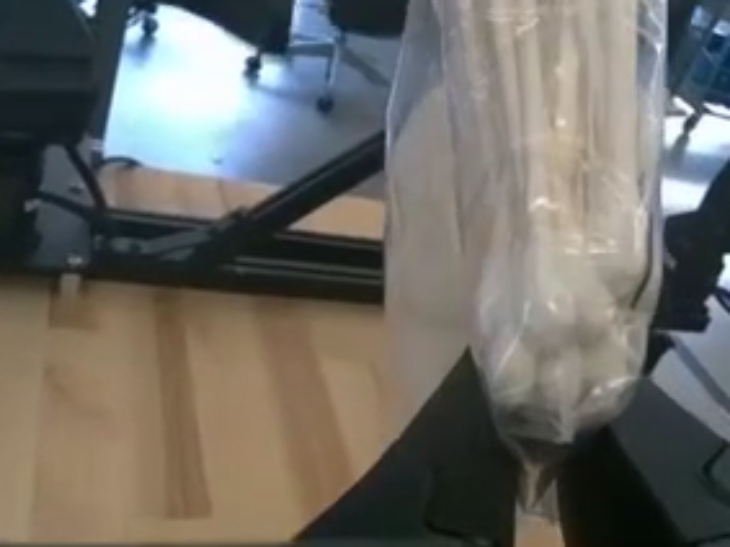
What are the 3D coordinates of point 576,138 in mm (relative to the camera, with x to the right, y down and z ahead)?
(21, -13, 80)

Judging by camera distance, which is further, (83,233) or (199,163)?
(199,163)

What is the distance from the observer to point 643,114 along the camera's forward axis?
8.1 cm

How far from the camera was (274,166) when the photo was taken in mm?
2918

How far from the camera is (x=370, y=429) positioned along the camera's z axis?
568 mm

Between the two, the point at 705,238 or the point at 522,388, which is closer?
the point at 522,388

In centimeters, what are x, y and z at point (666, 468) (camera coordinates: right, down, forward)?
(2.5, 1.6, 6.8)

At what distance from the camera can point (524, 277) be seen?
0.077 m

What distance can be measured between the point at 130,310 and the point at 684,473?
573 millimetres

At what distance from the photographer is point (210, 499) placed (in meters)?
0.486

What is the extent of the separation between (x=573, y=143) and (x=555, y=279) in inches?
0.56

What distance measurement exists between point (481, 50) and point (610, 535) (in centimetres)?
4.9

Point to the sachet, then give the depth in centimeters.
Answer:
(545,145), 8.0 centimeters

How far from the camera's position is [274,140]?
3088 millimetres

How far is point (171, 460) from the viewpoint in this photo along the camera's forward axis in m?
0.501

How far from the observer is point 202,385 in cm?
56.3

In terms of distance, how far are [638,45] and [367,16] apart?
0.538 feet

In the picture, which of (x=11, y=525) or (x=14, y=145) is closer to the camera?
(x=11, y=525)
